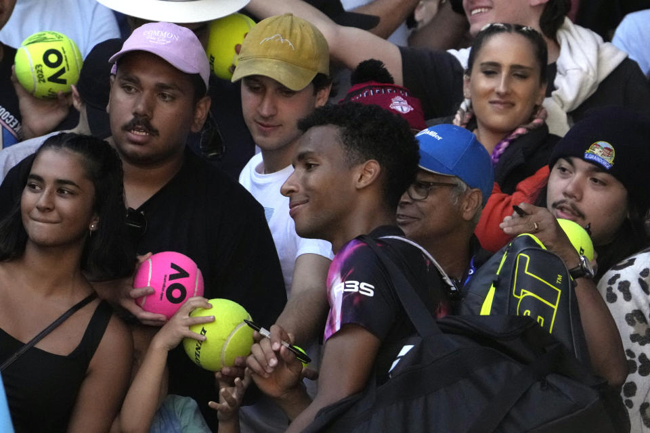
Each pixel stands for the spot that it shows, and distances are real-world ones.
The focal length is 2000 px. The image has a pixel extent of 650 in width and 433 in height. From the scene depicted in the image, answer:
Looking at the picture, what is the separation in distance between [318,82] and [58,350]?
366 cm

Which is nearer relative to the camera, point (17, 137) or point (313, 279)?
point (313, 279)

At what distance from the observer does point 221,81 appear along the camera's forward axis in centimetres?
1156

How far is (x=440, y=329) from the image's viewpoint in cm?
614

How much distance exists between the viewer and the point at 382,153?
307 inches

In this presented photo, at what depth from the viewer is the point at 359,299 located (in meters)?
6.32

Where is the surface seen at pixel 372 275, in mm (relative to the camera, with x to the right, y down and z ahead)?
(150, 187, 6395)

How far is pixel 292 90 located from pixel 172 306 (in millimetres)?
2664

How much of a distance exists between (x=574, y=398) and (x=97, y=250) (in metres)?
2.69

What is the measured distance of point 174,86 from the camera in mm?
9359

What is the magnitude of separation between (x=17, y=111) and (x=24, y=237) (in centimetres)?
375

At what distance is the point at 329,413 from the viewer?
19.6 feet

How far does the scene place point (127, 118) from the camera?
9.13 m

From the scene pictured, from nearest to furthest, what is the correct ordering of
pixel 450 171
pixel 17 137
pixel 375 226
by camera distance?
pixel 375 226 → pixel 450 171 → pixel 17 137

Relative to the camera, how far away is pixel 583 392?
598 centimetres

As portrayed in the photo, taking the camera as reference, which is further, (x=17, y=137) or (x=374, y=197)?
(x=17, y=137)

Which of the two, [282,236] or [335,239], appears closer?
[335,239]

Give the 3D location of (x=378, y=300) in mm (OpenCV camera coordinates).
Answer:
(168, 264, 6316)

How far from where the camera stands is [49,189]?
786 cm

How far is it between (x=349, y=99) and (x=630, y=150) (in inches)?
73.3

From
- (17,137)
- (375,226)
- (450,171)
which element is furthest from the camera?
(17,137)

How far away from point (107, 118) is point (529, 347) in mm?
4695

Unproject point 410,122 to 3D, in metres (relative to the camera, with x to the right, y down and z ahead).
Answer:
(0.45, -0.49, 10.44)
